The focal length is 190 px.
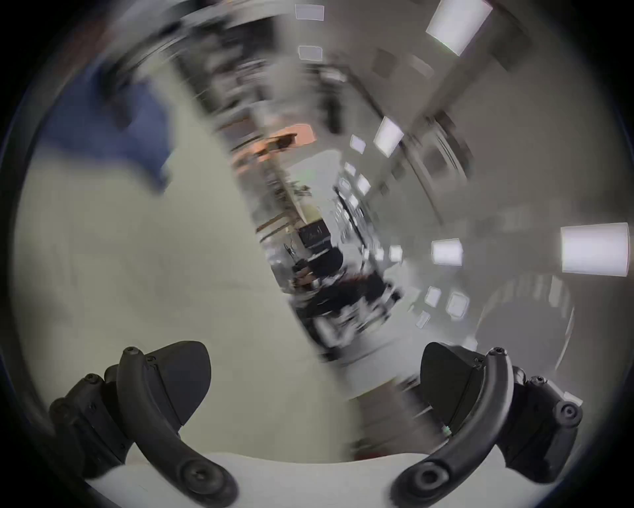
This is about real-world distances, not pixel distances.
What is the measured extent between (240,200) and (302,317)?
2.008 m

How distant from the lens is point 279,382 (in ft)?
1.572

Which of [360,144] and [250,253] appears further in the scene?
[360,144]

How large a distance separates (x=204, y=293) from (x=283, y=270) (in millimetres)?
2685

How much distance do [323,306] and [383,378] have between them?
1.477 m

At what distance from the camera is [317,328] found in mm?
2434

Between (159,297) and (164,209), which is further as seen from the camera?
(164,209)

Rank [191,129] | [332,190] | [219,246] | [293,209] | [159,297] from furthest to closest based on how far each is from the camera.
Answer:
[332,190]
[293,209]
[191,129]
[219,246]
[159,297]

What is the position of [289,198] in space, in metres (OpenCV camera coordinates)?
(-0.292, -0.583, 1.900)

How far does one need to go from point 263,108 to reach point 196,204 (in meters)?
7.692

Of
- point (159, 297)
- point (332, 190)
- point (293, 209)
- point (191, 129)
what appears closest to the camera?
point (159, 297)

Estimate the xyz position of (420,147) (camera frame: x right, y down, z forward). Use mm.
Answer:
(1940, -2009, 2819)

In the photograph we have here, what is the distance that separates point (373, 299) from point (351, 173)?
635.8 centimetres

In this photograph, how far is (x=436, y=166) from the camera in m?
2.745

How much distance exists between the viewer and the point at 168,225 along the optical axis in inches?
15.41

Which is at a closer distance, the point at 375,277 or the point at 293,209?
the point at 293,209

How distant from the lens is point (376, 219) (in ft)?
25.271

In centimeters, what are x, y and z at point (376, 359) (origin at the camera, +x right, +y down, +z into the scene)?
(103.4, 183.2, 285.5)

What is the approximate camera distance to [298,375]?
23.63 inches

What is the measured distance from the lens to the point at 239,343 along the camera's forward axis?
1.465ft

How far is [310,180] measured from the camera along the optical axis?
24.702 ft

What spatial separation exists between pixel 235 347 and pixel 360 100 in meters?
8.126

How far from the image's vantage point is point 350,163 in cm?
717.9
